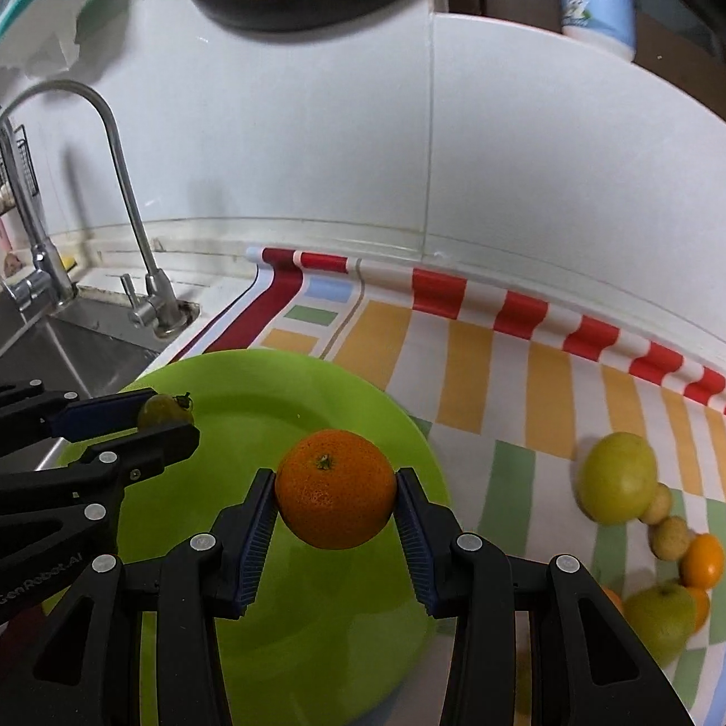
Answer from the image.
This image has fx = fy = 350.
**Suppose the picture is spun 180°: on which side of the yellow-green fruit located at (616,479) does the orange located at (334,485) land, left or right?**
Right.

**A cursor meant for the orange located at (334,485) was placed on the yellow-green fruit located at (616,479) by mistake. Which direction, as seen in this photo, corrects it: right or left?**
Left.

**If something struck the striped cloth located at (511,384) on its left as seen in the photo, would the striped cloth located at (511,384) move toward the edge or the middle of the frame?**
The edge.

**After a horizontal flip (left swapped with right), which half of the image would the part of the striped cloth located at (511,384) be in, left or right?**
Left.

